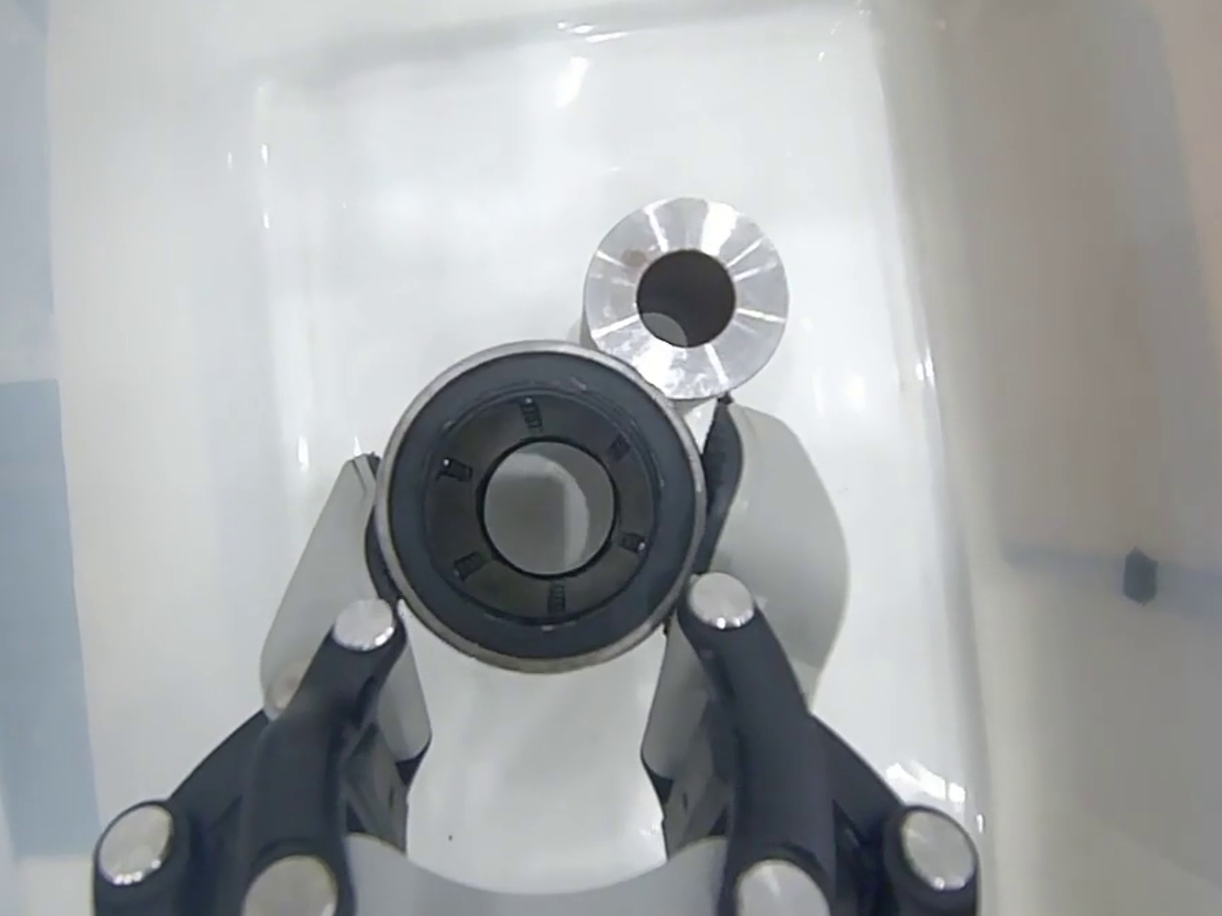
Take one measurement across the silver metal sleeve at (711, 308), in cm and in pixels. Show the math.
Real size ≈ 3.8 cm
Edges: (604, 238), (775, 350)
Size in pixels = √((775 - 604)² + (350 - 238)²) = 204 px
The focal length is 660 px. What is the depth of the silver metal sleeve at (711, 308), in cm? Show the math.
Distance = focal length · real size / size in pixels = 660 · 3.8 / 204 = 12.3 cm
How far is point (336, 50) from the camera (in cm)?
17.1
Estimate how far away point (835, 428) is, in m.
0.17
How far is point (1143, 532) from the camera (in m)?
0.11
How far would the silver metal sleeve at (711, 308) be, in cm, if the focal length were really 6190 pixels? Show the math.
Distance = focal length · real size / size in pixels = 6190 · 3.8 / 204 = 115.3 cm
